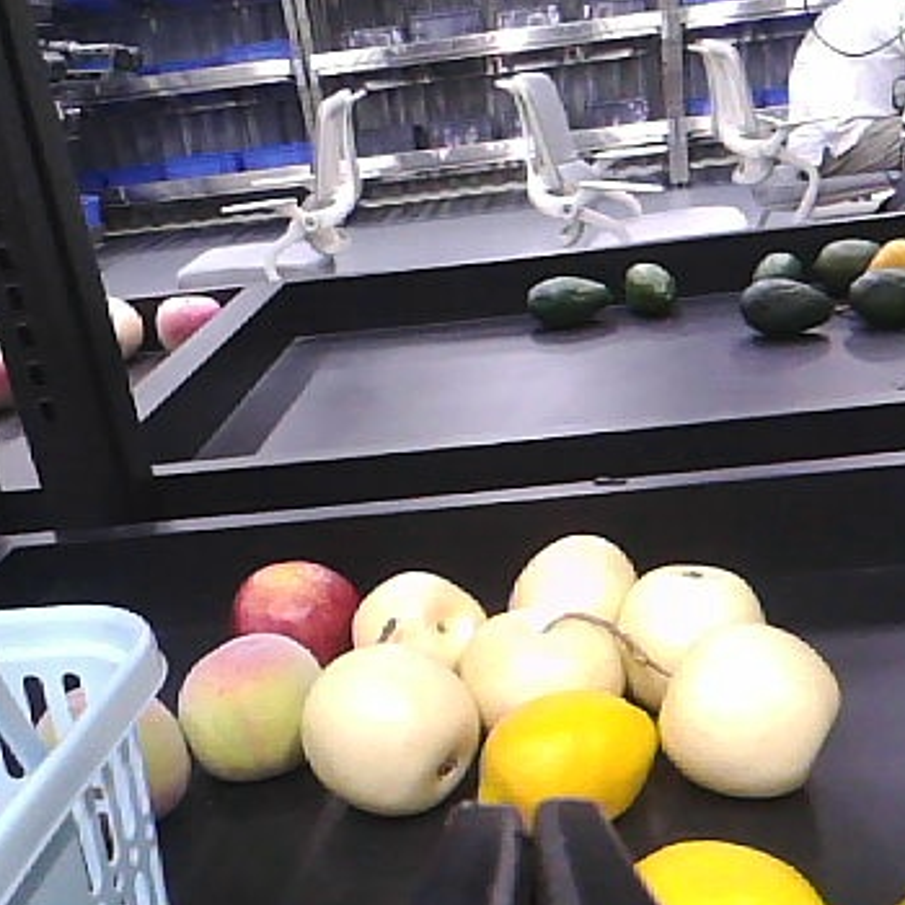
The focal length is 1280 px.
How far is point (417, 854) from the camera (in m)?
0.594
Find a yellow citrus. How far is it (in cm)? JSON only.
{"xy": [898, 254], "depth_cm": 134.9}
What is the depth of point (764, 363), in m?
1.256
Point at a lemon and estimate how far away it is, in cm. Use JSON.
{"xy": [570, 745], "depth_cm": 56.9}
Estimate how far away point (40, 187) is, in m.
0.810
